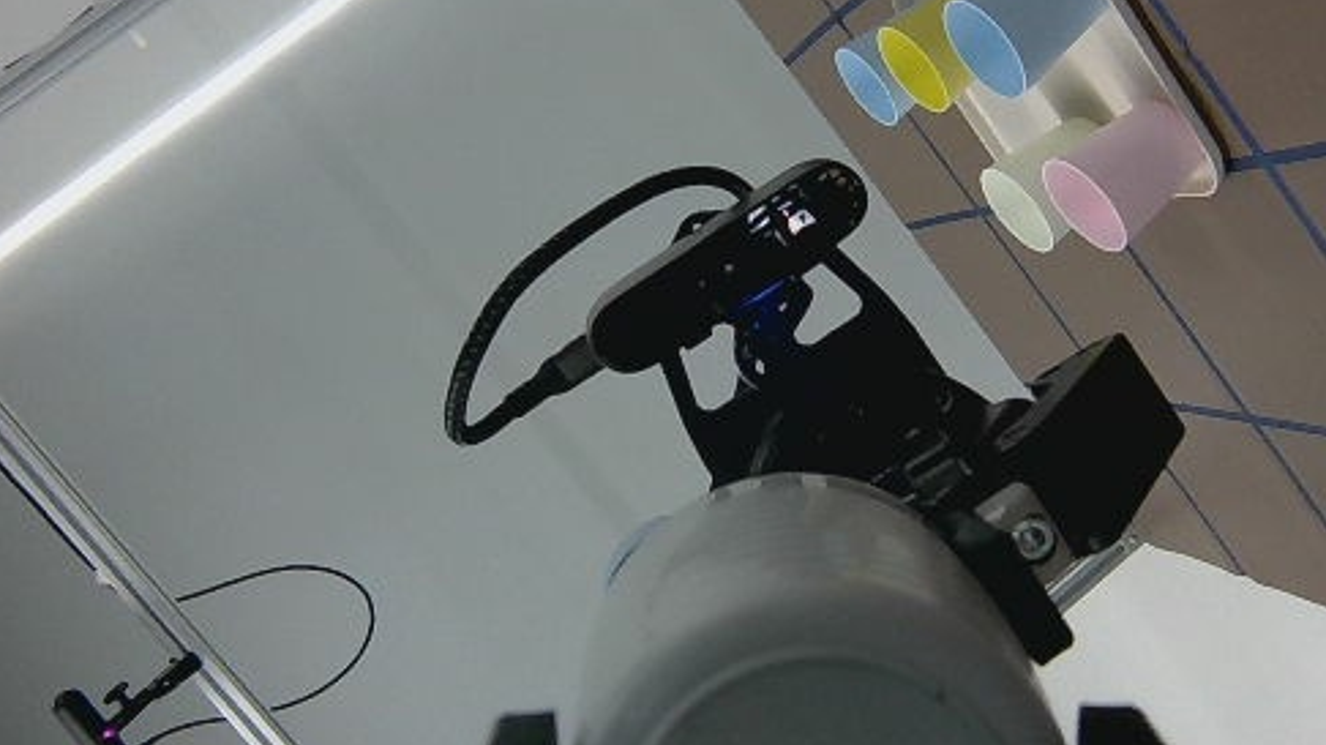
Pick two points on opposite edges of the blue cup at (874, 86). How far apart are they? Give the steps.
Physical size ≈ 7.6 cm
Opposite edges: (849, 41), (895, 122)
Size in the image = √((895 - 849)² + (122 - 41)²) = 93 px
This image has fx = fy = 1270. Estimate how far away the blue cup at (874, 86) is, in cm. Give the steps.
Distance from the camera = focal length × physical size / size in the image = 1270 × 7.6 / 93 = 103.8 cm
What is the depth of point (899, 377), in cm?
32.6
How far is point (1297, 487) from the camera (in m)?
1.073
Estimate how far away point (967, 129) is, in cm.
115.7
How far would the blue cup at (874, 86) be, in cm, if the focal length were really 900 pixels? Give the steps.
Distance from the camera = focal length × physical size / size in the image = 900 × 7.6 / 93 = 73.5 cm
